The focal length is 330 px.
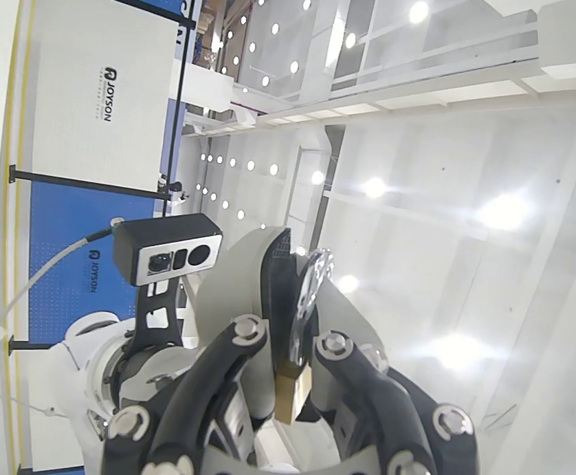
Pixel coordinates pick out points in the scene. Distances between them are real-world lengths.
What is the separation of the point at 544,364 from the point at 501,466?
1.378 m

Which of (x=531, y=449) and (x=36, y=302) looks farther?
(x=531, y=449)

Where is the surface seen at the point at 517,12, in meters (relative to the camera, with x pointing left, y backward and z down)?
(-2.574, -3.597, -2.548)

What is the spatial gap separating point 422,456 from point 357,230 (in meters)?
5.832

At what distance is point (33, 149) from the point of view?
254.5 cm

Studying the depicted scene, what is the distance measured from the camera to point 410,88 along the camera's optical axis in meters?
4.571

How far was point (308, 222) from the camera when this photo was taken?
6.744 metres

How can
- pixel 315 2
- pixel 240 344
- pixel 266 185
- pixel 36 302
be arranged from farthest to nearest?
pixel 266 185 > pixel 315 2 > pixel 36 302 > pixel 240 344

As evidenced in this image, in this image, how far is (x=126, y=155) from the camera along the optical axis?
278.3 centimetres

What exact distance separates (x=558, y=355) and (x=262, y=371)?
4590mm

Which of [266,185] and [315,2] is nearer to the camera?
[315,2]

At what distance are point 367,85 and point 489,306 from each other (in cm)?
384.6

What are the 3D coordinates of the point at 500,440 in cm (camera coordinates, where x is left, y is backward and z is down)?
(-260.2, -364.9, 248.6)

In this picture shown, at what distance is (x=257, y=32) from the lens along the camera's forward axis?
274.84 inches

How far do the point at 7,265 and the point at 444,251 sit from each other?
15.881 ft

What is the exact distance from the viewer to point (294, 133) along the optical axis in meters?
6.951

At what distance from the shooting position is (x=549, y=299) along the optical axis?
3.502 metres

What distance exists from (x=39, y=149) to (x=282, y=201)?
485.3 cm

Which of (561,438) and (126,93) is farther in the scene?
(561,438)

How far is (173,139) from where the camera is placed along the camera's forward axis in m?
2.954

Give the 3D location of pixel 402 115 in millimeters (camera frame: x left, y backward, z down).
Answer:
(-1830, -5307, -1942)

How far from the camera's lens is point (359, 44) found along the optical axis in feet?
17.901

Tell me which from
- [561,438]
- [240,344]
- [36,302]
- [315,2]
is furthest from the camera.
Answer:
[315,2]
